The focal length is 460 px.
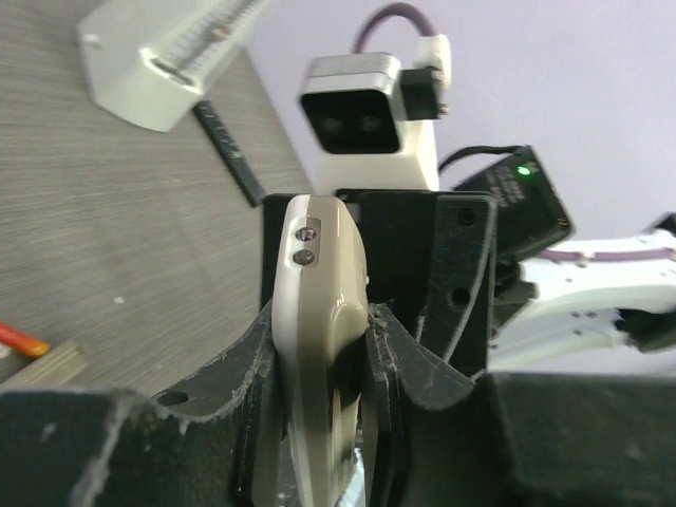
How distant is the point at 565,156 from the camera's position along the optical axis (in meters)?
0.728

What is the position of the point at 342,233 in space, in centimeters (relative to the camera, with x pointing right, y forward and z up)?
(0.1, 11.8, 0.5)

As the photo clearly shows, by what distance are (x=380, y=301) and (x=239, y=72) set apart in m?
0.674

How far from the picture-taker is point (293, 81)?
0.844 m

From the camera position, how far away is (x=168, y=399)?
73 mm

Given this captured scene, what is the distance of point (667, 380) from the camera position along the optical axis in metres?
0.036

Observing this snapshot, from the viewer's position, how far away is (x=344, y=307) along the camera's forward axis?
108 mm

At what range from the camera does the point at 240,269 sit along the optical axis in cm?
53.4

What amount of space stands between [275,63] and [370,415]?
85.7 centimetres

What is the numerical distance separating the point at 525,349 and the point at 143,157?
44.7 cm

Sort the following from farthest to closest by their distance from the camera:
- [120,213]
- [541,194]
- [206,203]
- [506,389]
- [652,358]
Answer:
[652,358] > [206,203] > [120,213] > [541,194] > [506,389]

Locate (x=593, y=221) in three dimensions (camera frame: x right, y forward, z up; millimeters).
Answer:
(413, 732, 52)

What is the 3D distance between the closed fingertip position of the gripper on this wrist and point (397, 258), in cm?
6.8

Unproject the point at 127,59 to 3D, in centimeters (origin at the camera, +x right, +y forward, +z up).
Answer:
(-19.6, 42.0, 18.0)

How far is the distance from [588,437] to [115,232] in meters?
0.416

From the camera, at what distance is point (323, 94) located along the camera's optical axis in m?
0.194

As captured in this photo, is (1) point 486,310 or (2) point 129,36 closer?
(1) point 486,310

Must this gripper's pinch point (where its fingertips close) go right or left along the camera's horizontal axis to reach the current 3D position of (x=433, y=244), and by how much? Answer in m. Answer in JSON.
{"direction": "right", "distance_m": 0.043}

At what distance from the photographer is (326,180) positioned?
232 mm

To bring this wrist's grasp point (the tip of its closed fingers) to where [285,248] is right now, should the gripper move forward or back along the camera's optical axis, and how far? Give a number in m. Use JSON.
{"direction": "back", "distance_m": 0.034}

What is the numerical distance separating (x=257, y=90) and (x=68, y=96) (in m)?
0.438

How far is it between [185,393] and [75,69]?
460 millimetres

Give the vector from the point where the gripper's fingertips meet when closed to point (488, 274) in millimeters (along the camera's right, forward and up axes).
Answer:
(68, 48, 10)

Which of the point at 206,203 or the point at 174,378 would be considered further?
the point at 206,203

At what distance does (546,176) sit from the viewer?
0.250 m

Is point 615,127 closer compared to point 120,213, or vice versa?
point 120,213

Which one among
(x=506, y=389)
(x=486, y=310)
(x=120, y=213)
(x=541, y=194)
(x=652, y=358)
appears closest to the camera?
(x=506, y=389)
